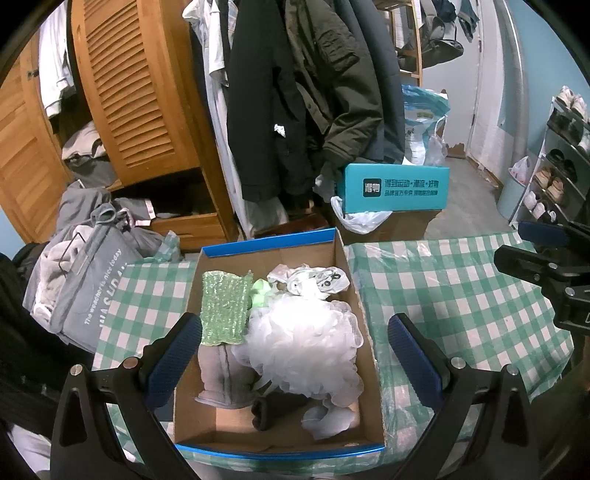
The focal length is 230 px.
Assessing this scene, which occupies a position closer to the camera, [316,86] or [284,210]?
[316,86]

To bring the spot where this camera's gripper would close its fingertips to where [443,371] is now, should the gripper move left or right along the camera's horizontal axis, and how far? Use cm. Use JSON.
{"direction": "right", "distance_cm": 5.3}

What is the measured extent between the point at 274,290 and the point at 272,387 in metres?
0.138

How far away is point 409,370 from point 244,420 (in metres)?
0.293

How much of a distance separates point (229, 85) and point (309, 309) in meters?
0.553

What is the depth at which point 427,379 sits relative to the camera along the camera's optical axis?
0.064 metres

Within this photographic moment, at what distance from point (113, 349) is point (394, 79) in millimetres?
895

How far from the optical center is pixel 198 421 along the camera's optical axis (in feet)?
0.710

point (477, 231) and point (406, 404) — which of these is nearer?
point (406, 404)

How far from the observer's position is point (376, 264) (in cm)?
40.9

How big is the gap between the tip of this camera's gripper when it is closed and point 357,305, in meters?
0.149

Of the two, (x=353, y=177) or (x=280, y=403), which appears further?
(x=353, y=177)

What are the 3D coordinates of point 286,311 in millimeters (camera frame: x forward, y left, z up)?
(259, 8, -73)

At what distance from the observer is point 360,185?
560 millimetres

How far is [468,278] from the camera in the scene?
0.374 m

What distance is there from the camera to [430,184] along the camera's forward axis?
0.552 m

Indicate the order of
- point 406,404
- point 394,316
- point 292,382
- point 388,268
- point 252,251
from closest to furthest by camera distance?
point 394,316 < point 292,382 < point 406,404 < point 252,251 < point 388,268

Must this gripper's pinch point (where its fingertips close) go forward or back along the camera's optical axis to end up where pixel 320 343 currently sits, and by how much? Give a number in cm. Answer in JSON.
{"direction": "forward", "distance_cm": 9.5}

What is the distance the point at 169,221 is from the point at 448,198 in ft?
4.893

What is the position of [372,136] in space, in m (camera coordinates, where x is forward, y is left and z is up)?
(0.527, -0.211, 0.299)

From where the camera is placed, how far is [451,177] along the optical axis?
4.156 feet

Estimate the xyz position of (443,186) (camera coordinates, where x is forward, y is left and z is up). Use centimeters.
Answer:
(55.5, -45.2, 18.8)

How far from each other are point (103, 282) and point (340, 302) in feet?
1.818

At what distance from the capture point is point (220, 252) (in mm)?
362

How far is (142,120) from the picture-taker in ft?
1.695

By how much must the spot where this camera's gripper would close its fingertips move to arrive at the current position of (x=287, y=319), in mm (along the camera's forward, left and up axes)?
(118, 6, -46)

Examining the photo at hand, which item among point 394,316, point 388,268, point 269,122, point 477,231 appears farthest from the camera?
point 477,231
